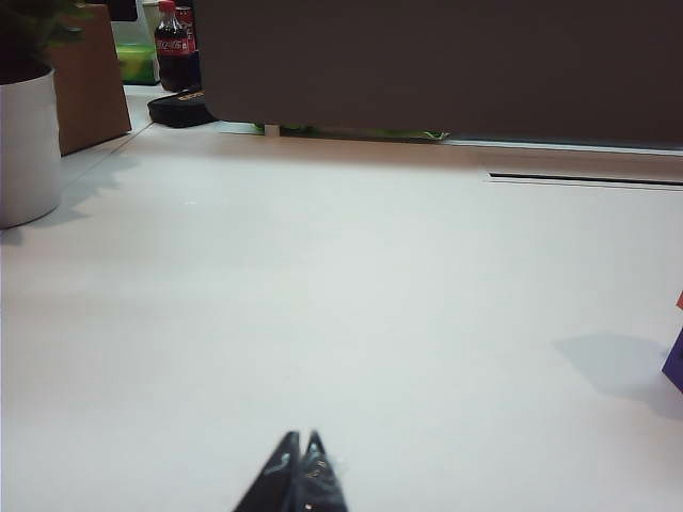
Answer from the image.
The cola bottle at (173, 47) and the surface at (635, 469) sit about 100.9 cm from each other.
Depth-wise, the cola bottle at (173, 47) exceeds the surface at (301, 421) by 66.8 cm.
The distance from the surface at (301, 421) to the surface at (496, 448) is 11.5 cm.
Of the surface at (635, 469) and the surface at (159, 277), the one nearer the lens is the surface at (635, 469).
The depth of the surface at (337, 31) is 68.9 cm.
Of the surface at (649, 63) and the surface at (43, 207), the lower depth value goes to the surface at (43, 207).
